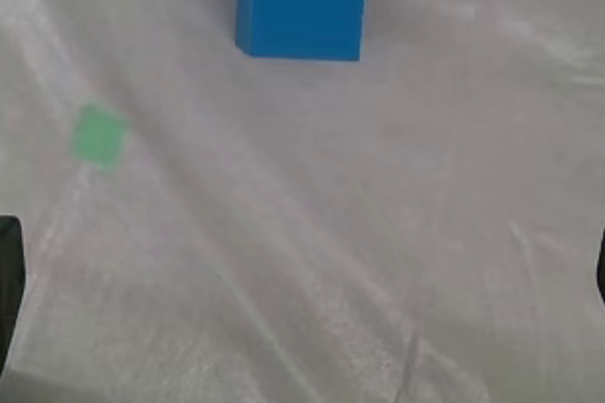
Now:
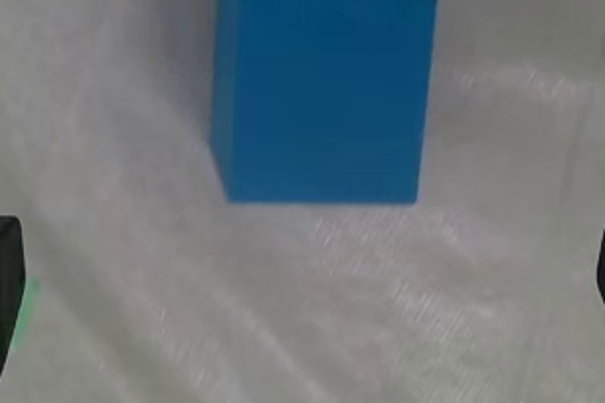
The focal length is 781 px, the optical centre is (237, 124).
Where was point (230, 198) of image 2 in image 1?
[249, 54]
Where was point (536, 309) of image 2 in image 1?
[447, 156]
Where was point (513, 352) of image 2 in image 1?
[433, 186]
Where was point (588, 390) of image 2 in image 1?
[485, 215]
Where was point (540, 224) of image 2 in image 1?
[448, 97]
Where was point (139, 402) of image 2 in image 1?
[187, 211]
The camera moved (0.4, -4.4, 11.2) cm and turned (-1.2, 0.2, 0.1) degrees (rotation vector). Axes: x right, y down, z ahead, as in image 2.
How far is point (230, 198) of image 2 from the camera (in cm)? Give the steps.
Same point in image 1: (249, 54)
Lens distortion: small
Without the rotation = (249, 54) rotated by (1.2, -0.2, -0.1) degrees = (246, 37)
Shift in y = 37 − 198 = -161 px
Pixels from centre = 37 − 124 = -87 px
Depth = (focal length × move down − pixels from centre × move ahead) ÷ shift = (781 × (-4.4) − (-87) × 11.2) ÷ (-161) = (-3436.4 − (-974.4)) ÷ (-161) = -2462 ÷ (-161) = 15.3 cm
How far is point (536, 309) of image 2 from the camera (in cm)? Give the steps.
Same point in image 1: (447, 156)
Lens distortion: small
Without the rotation = (447, 156) rotated by (1.2, -0.2, -0.1) degrees = (444, 139)
Shift in y = 139 − 309 = -170 px
Pixels from centre = 139 − 124 = 15 px
Depth = (focal length × move down − pixels from centre × move ahead) ÷ shift = (781 × (-4.4) − 15 × 11.2) ÷ (-170) = (-3436.4 − 168) ÷ (-170) = -3604.4 ÷ (-170) = 21.2 cm
